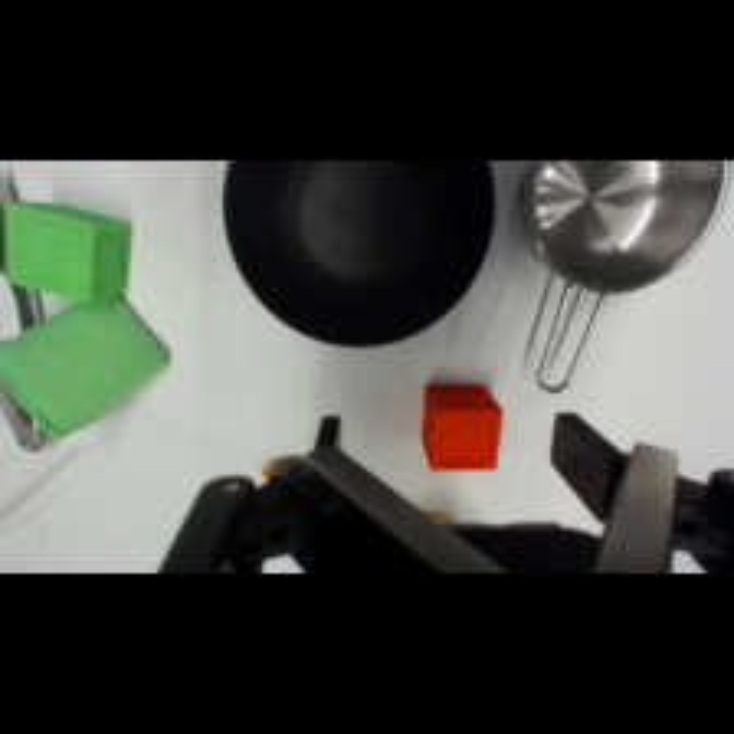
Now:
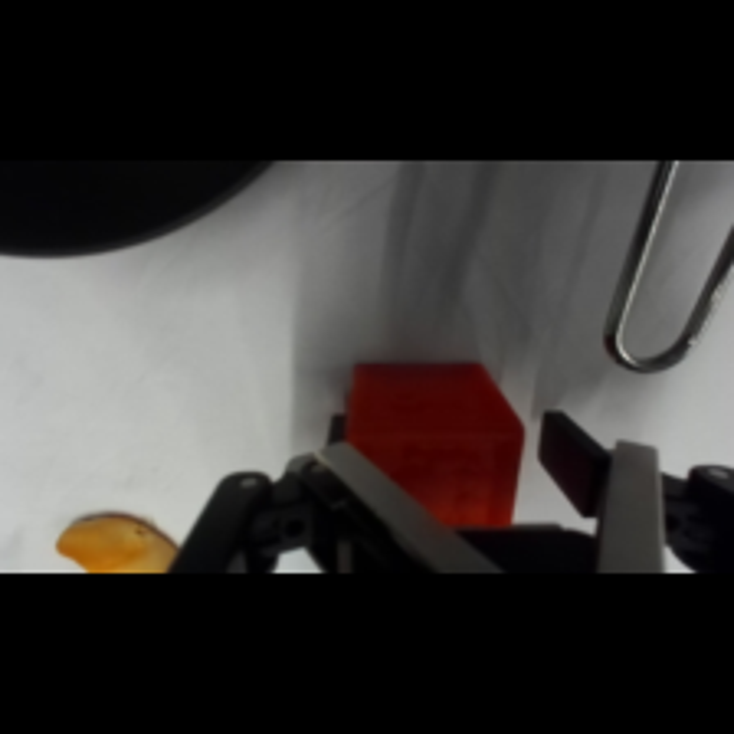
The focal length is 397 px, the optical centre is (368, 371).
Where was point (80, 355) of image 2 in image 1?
[299, 375]
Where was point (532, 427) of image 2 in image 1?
[507, 416]
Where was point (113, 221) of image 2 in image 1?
[370, 334]
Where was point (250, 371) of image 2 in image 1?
[379, 386]
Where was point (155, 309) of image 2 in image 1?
[340, 356]
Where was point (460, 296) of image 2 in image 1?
[477, 356]
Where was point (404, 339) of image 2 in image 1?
[451, 373]
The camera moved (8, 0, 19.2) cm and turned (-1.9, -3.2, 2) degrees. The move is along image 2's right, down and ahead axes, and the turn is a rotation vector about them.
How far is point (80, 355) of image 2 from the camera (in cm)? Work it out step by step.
Match in image 1: (299, 375)
Lens distortion: small
Without the rotation = (299, 375) rotated by (1.9, 3.2, -2) degrees = (322, 364)
Parallax in x = 322 - 80 = 242 px
Pixels from centre = 322 - 368 = -46 px
Depth = (focal length * move right - pixels from centre * move ahead) / parallax = (397 * 8 - (-46) * 19.2) / 242 = (3176 - (-883.2)) / 242 = 4059.2 / 242 = 16.8 cm
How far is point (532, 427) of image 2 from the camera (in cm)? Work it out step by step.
Match in image 1: (507, 416)
Lens distortion: small
Without the rotation = (507, 416) rotated by (1.9, 3.2, -2) degrees = (533, 398)
Parallax in y = 398 - 427 = -29 px
Pixels from centre = 398 - 371 = 27 px
Depth = (focal length * move down - pixels from centre * move ahead) / parallax = (397 * 0 - 27 * 19.2) / (-29) = (0 - 518.4) / (-29) = -518.4 / (-29) = 17.9 cm
